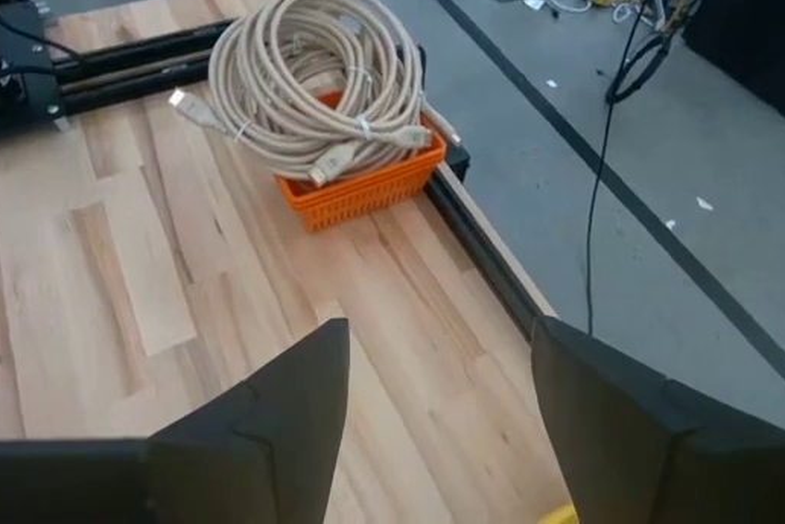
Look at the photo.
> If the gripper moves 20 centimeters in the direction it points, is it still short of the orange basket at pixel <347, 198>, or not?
yep
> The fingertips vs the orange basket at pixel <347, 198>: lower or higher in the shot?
lower
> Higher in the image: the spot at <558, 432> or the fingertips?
the fingertips
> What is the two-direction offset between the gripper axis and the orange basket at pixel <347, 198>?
5.9 centimeters left, then 5.4 centimeters down
